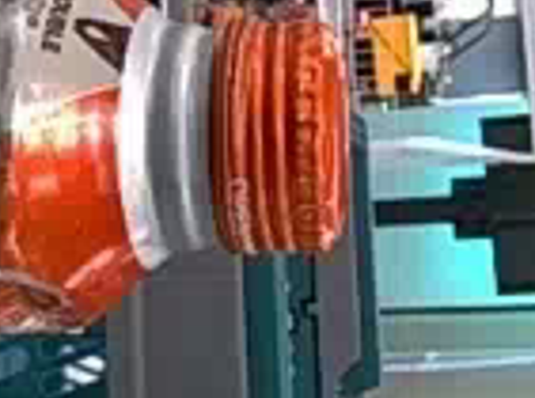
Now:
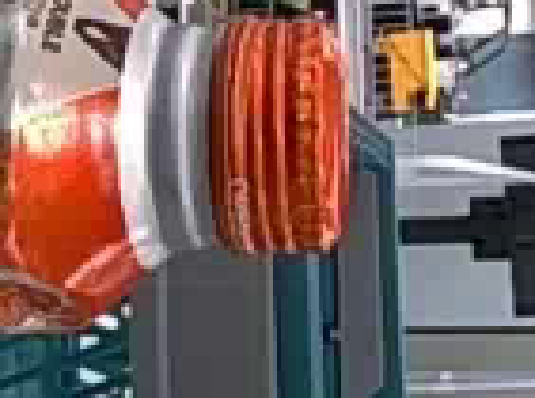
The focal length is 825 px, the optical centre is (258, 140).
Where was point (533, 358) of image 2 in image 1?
[517, 335]
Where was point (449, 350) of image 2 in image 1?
[434, 330]
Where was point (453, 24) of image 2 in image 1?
[436, 9]
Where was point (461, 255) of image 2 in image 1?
[442, 236]
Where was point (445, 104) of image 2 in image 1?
[430, 88]
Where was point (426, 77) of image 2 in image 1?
[410, 62]
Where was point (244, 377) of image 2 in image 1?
[217, 339]
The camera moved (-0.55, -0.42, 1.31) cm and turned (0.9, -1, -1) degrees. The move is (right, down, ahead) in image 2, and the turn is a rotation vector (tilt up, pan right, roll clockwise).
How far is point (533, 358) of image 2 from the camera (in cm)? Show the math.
In image 1: (517, 335)
Lens distortion: small
Without the rotation = (517, 335) rotated by (-0.9, 1, 1) degrees = (530, 355)
Shift in x = 530 − 533 = -3 px, too small to triangulate
Depth by eye ≈ 212.4 cm
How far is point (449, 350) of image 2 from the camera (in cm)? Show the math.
In image 1: (434, 330)
Lens distortion: small
Without the rotation = (434, 330) rotated by (-0.9, 1, 1) degrees = (446, 348)
Shift in x = 446 − 449 = -3 px, too small to triangulate
Depth by eye ≈ 218.4 cm
